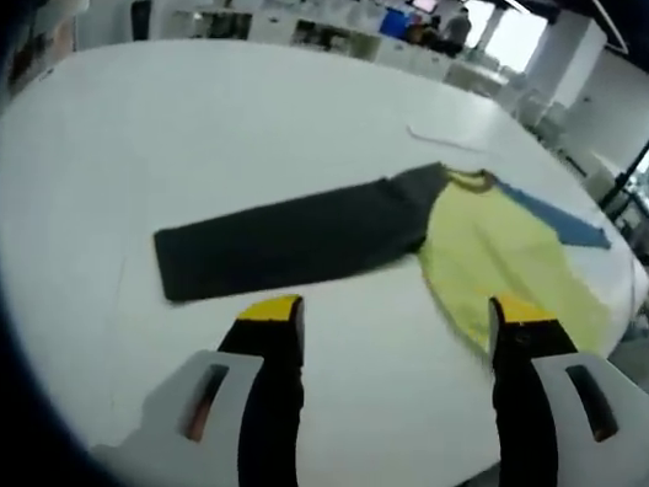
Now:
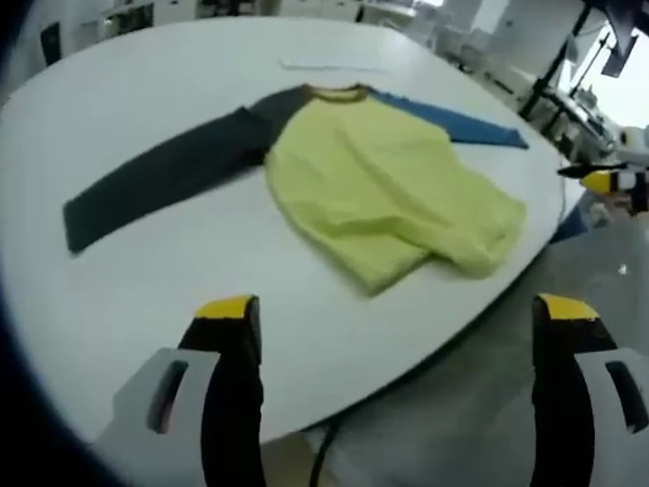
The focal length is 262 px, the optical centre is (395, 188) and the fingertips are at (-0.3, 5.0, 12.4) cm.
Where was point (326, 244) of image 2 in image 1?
[480, 346]
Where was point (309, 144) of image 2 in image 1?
[454, 236]
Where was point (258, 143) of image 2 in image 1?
[411, 229]
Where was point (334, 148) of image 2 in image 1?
[474, 242]
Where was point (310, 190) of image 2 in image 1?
[463, 290]
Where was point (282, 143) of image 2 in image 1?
[432, 231]
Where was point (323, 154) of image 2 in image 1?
[466, 248]
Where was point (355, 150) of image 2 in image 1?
[490, 246]
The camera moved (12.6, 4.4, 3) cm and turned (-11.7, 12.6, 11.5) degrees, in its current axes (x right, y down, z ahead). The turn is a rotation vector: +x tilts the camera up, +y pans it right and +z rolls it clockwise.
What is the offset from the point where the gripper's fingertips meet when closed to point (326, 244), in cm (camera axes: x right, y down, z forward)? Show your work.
In image 1: (480, 346)
Lens distortion: too large to triangulate
Depth by eye ≈ 23.9 cm
Right of the camera ≈ -6.6 cm
Down from the camera ≈ 5.3 cm
From the fingertips = (right, down, depth) - fingertips = (-6.6, 5.3, 23.9) - (-0.3, 5.0, 12.4) = (-6.3, 0.3, 11.5) cm
Would closing now pinch that exact spot? no
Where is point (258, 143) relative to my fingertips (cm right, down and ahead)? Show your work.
In image 1: (411, 229)
Lens distortion: too large to triangulate
Depth by eye ≈ 29.8 cm
Right of the camera ≈ -17.5 cm
Down from the camera ≈ -5.8 cm
From the fingertips = (right, down, depth) - fingertips = (-17.5, -5.8, 29.8) - (-0.3, 5.0, 12.4) = (-17.2, -10.8, 17.4) cm
Would closing now pinch that exact spot? no
